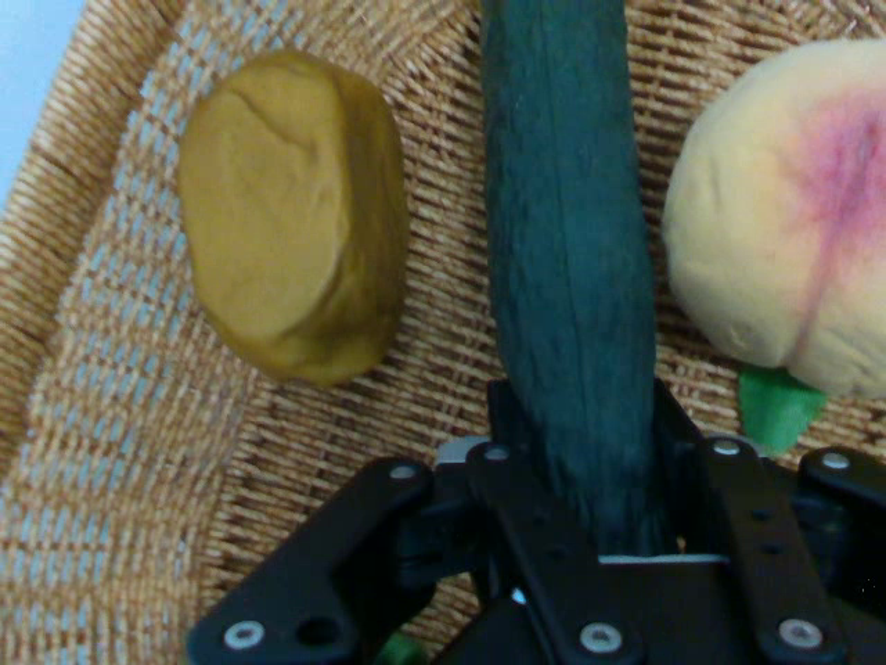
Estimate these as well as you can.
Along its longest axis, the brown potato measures 86 mm.
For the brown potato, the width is 60 mm.
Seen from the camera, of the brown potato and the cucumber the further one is the brown potato.
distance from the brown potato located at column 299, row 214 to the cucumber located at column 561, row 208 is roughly 66 mm
